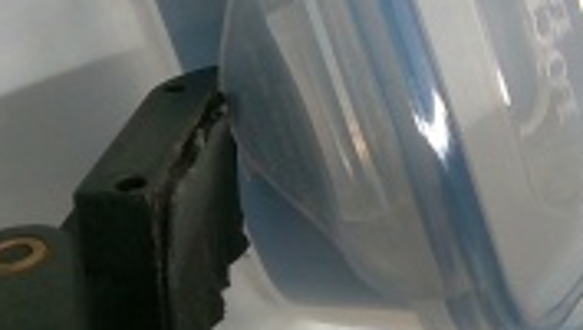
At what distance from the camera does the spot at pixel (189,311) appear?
That's 7.6 centimetres.
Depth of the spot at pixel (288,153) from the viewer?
Around 8.5 centimetres.
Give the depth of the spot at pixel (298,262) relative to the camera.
About 10.3 centimetres from the camera.
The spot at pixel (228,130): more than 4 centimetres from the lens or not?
Yes
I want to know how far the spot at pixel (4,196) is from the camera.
Looks like 9.9 centimetres.
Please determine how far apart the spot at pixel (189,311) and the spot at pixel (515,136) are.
Approximately 4.3 centimetres.
